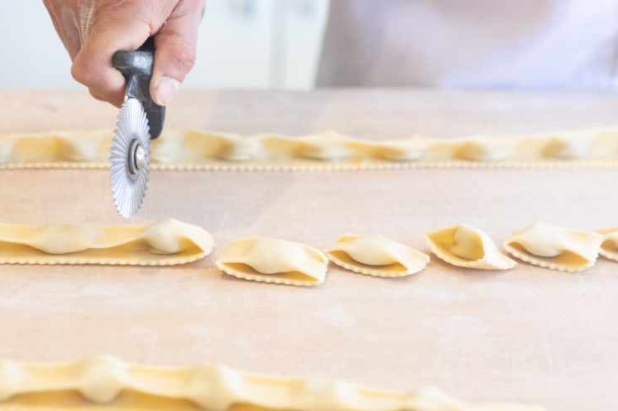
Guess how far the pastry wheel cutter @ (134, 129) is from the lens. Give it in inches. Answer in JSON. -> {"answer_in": 26.7}
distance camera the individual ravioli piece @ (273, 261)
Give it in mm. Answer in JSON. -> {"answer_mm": 674}
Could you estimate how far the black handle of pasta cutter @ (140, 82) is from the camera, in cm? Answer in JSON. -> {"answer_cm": 68.6}
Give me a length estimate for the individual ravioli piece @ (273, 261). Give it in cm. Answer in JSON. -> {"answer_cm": 5.5}
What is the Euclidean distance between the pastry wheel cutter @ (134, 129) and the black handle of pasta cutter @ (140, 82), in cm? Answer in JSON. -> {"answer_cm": 2.7}
